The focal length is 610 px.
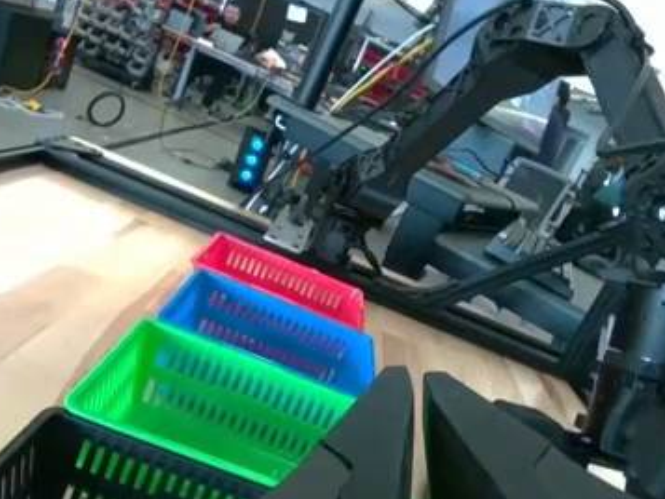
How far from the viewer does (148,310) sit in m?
0.536

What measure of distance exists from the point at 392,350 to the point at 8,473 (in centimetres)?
46.3

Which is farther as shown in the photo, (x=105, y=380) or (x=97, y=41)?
(x=97, y=41)

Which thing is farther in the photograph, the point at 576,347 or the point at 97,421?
the point at 576,347

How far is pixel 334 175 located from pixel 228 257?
0.239 m

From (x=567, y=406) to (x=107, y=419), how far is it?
59.5 cm

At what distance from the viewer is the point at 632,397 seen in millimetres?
367

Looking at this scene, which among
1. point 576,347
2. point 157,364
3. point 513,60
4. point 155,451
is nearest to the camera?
point 155,451

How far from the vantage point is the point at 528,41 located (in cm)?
51.1

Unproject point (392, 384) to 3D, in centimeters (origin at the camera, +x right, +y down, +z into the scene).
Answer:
(1.0, 2.2, 9.8)

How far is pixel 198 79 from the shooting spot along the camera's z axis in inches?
163.11

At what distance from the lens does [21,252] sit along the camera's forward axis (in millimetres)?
549

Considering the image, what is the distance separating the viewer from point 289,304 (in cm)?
50.3

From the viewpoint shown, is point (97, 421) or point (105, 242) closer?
point (97, 421)

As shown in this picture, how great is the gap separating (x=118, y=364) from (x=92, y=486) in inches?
3.08

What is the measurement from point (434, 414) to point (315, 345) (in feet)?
1.367

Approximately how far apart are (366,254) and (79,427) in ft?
1.790

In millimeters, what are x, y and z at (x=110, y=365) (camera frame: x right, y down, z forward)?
(-126, 66, 345)

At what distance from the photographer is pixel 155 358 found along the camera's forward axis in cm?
39.4

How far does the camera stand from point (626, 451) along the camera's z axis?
0.356 meters

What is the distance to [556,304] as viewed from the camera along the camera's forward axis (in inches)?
33.92

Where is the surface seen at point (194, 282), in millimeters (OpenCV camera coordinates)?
(-107, 26, 474)

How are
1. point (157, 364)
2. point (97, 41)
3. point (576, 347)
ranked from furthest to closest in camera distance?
1. point (97, 41)
2. point (576, 347)
3. point (157, 364)
